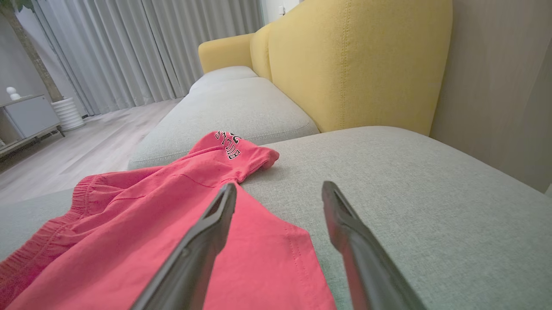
Which object lies further away from the lens, the point at column 327, row 36 or the wooden floor at column 86, row 147? Return JSON.
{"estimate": "wooden floor at column 86, row 147"}

Are the camera and the point at column 123, row 29 separated by more than 1 metre? Return JSON.
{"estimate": true}

Where in the image do you see a yellow upholstered backrest, and how far from the camera (in metres)? Return JSON.
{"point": [366, 65], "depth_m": 0.489}

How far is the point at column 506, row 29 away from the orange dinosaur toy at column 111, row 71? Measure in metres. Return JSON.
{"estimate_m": null}

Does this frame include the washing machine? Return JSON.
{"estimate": false}

